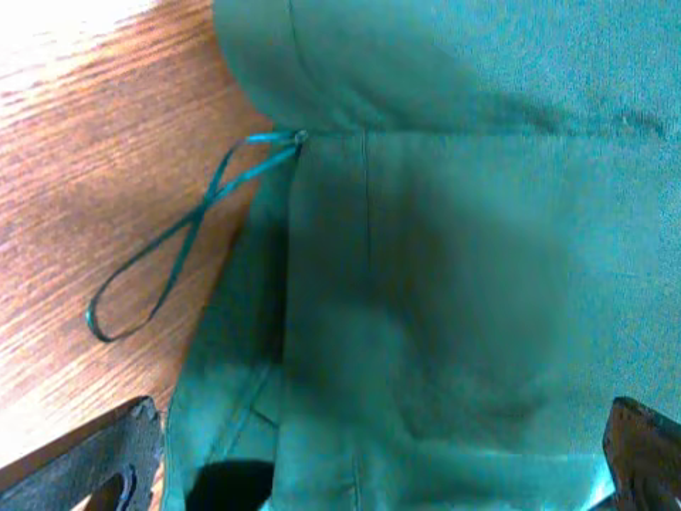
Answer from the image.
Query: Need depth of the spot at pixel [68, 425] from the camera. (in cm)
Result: About 18.6 cm.
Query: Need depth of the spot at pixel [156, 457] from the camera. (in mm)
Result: About 98 mm.
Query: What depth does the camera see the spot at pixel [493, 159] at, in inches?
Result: About 7.0 in.
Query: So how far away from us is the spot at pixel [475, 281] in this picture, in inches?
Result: About 7.1 in.
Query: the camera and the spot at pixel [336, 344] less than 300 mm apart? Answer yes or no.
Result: Yes.
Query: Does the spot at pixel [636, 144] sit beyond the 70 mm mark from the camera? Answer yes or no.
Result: Yes.
